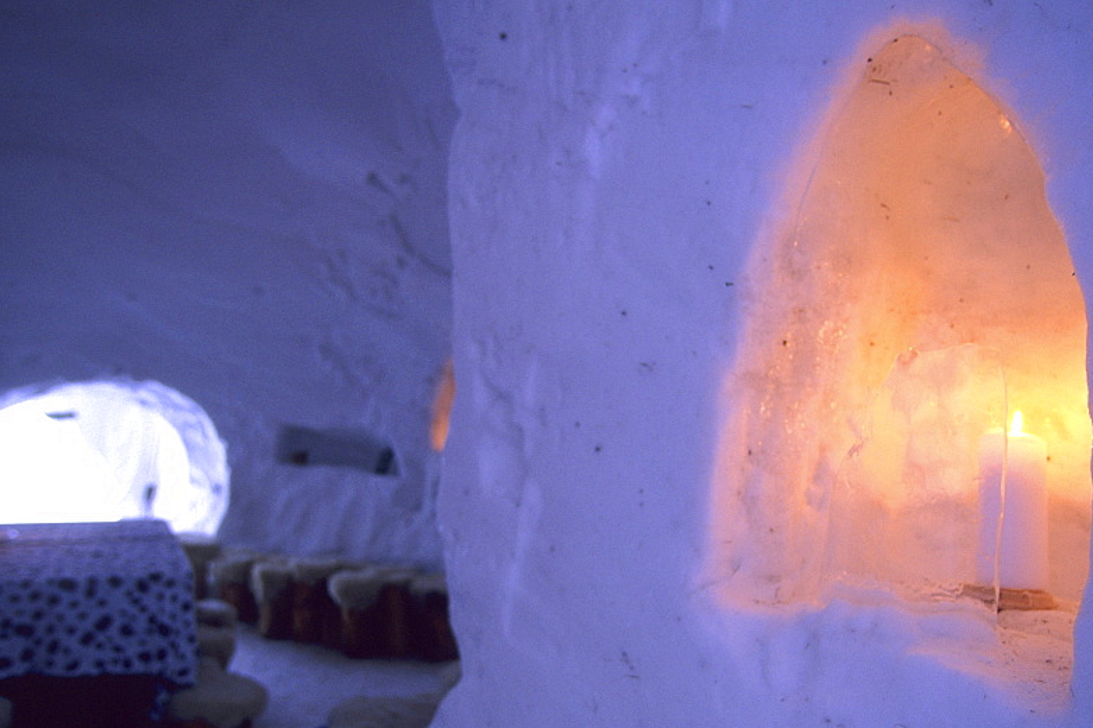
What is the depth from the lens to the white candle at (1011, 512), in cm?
112.2
